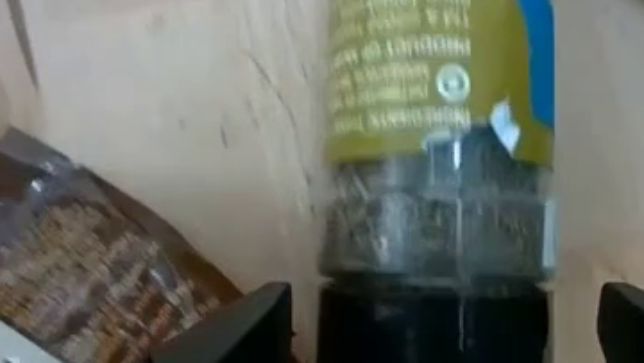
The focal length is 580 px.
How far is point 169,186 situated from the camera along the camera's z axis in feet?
0.447

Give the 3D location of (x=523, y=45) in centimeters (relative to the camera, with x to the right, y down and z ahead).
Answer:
(3.4, -2.3, 9.5)

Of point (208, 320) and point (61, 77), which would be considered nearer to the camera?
point (208, 320)

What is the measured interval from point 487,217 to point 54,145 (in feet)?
0.326

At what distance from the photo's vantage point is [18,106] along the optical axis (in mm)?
139

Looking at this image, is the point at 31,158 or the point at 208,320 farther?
the point at 31,158

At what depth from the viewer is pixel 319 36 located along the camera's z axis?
0.140 m

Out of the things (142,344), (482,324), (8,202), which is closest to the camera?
(482,324)

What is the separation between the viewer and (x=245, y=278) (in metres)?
0.133

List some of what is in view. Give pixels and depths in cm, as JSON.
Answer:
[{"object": "brown foil packet", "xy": [36, 297], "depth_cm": 12.0}]

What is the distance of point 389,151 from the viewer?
9.5cm

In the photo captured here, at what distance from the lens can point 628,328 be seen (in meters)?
0.089

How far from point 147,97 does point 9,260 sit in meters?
0.044

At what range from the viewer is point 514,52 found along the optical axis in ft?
0.310

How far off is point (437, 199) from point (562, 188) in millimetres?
58

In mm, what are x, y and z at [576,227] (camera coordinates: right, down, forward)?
(61, 11, 132)

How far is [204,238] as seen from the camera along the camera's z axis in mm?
134

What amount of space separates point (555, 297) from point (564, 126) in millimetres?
42
